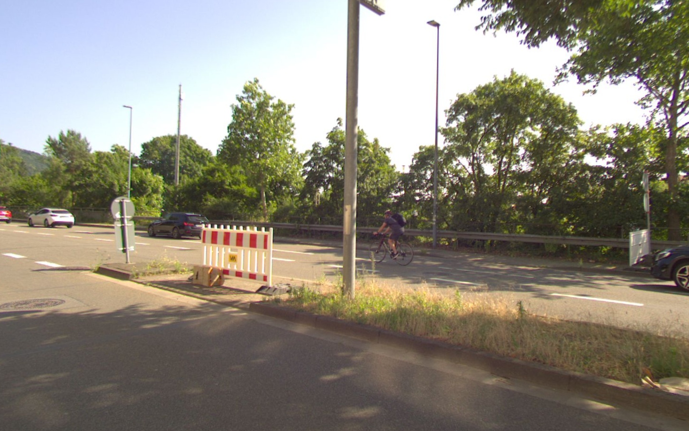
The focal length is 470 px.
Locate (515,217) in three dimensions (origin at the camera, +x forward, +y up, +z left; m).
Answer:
(21.00, -0.10, -7.59)

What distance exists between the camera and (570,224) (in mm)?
18685

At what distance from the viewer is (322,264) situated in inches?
519

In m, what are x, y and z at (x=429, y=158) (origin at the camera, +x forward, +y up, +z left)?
(24.67, 2.91, -4.44)

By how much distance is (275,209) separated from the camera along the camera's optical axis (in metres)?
30.4

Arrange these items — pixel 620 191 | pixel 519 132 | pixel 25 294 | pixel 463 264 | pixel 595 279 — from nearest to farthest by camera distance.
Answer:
pixel 25 294 < pixel 595 279 < pixel 463 264 < pixel 620 191 < pixel 519 132

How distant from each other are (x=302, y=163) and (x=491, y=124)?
1422 cm

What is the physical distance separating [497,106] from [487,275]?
11.0 m

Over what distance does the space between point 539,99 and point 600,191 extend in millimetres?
5905

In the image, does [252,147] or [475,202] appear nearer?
[475,202]

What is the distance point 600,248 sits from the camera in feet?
55.8

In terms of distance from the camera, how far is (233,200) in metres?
34.9

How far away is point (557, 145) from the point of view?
22.6 meters

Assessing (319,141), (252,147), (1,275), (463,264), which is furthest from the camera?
(252,147)

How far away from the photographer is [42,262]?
12.0m

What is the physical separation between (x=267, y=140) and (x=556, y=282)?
26192 millimetres

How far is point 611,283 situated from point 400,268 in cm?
497

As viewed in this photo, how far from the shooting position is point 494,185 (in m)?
22.4

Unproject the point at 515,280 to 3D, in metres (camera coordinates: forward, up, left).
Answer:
(10.83, -1.44, -3.90)

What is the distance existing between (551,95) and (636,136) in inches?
151

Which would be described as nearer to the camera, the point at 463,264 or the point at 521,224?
the point at 463,264

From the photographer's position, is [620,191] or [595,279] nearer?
[595,279]

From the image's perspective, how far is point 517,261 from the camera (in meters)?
16.7
